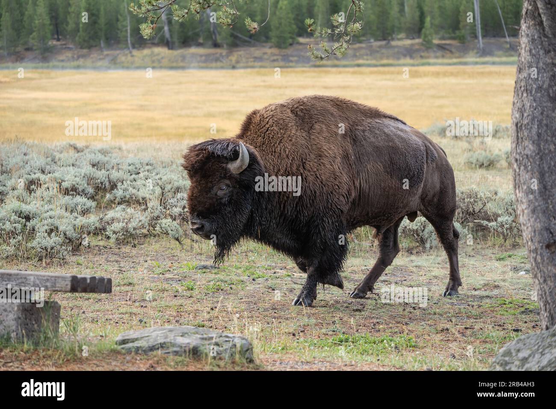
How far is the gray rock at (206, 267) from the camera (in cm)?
913.3
